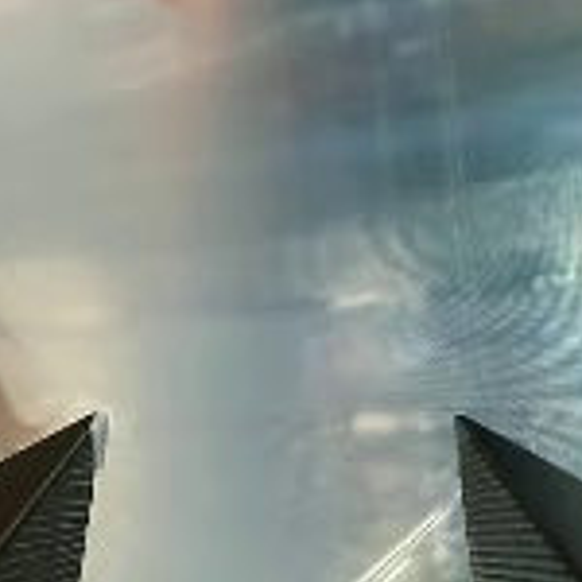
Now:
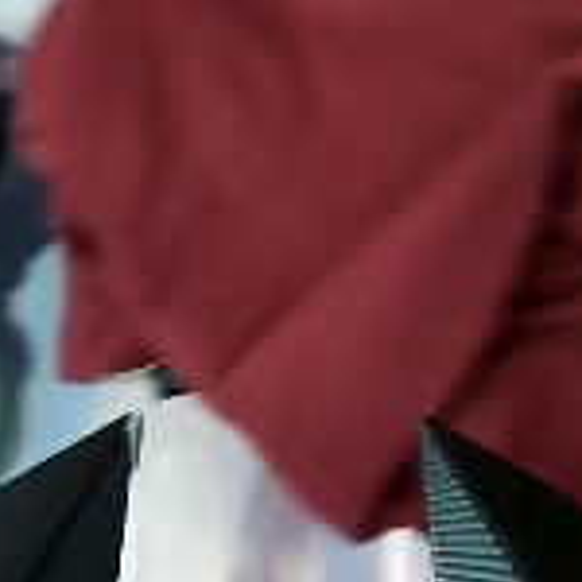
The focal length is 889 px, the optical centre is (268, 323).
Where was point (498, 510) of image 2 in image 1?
on the gripper
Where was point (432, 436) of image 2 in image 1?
on the gripper
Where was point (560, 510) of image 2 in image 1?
on the gripper
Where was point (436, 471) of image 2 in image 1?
on the gripper
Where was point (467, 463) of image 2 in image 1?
on the gripper
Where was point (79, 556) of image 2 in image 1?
on the gripper
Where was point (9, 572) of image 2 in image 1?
on the gripper
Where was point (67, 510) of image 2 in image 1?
on the gripper
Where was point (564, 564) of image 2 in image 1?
on the gripper
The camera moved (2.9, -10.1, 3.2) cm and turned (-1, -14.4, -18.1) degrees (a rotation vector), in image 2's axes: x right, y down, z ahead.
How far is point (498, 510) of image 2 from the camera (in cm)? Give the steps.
Same point in image 1: it moves with the camera, so can't triangulate
Depth by eye ≈ 12.6 cm
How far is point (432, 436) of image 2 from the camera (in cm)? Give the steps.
Same point in image 1: it moves with the camera, so can't triangulate
Depth by eye ≈ 15.7 cm
